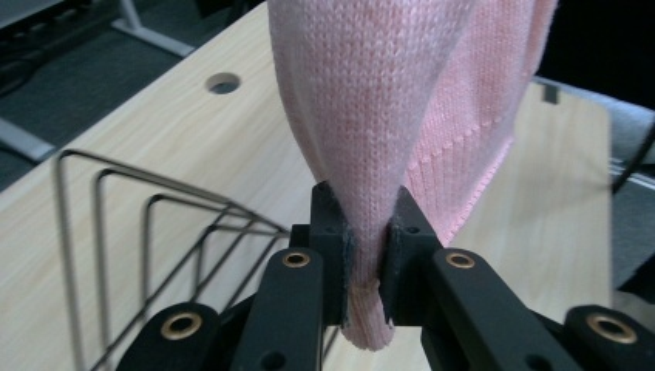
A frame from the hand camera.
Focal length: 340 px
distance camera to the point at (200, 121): 43.8 cm
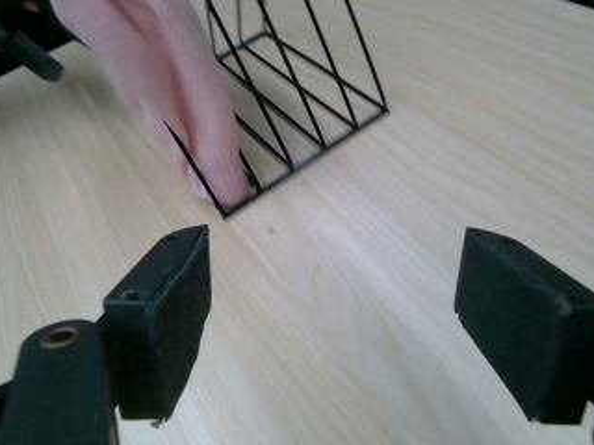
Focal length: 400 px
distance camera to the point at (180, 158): 28.1 cm
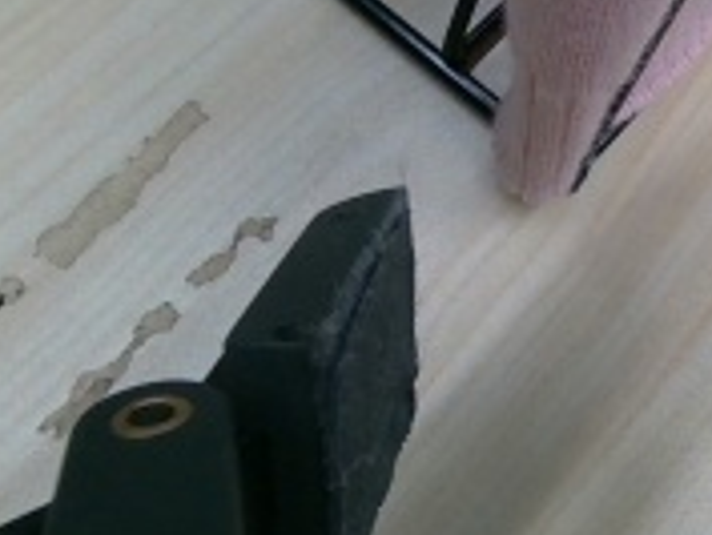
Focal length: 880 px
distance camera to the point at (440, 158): 17.0 cm
